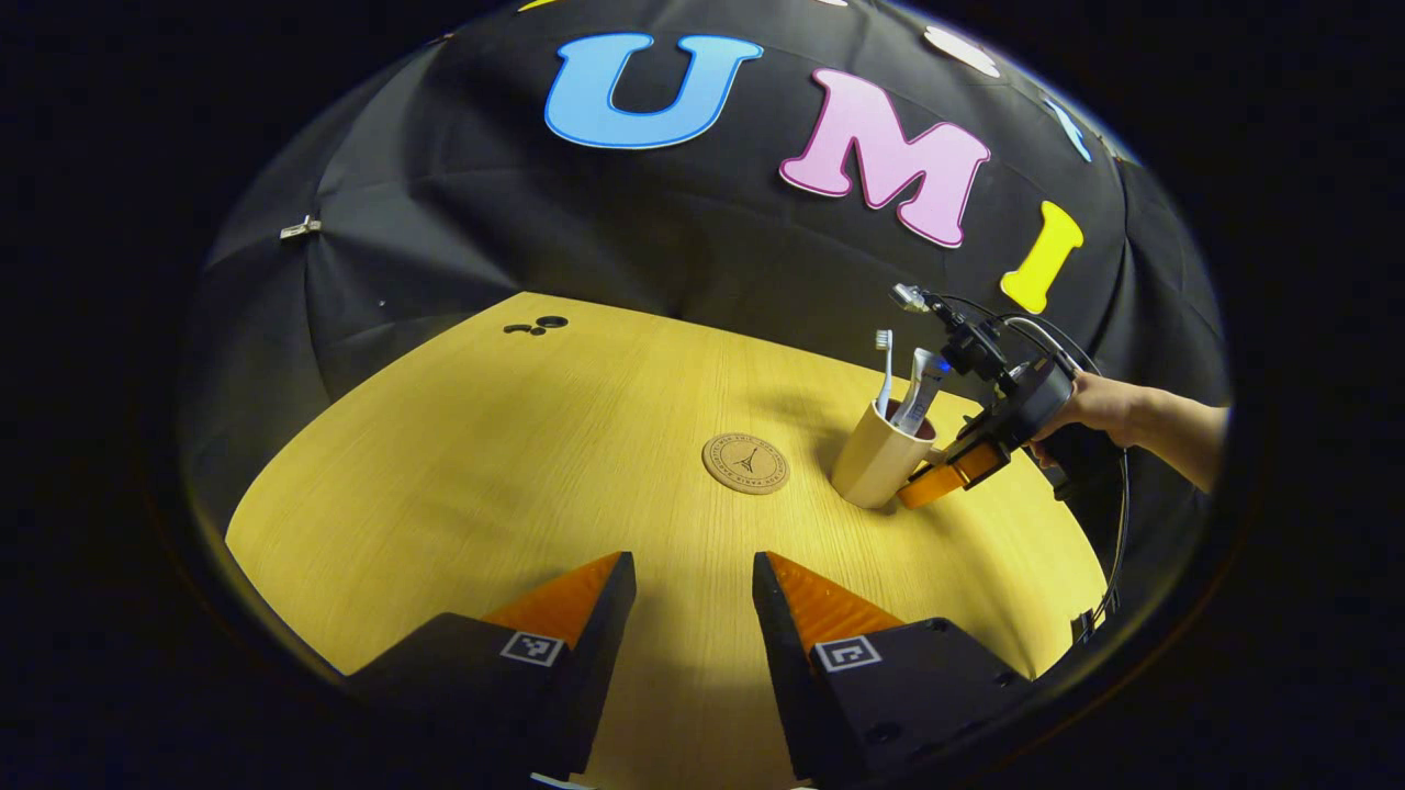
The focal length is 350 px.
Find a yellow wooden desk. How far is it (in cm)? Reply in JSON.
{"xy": [472, 484], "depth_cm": 23.3}
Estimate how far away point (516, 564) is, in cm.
18.9
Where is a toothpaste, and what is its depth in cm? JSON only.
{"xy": [920, 390], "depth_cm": 29.1}
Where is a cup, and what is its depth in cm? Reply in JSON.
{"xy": [874, 456], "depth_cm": 29.5}
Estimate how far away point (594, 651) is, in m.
0.073
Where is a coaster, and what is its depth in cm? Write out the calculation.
Pixel: (746, 463)
Opposite edges: (703, 445), (786, 481)
Size in pixels = sqrt((786 - 703)^2 + (481 - 445)^2) = 90 px
True size: about 9.1 cm
Depth = focal length * true size / size in pixels = 350 * 9.1 / 90 = 35.4 cm
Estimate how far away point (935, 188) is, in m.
0.381
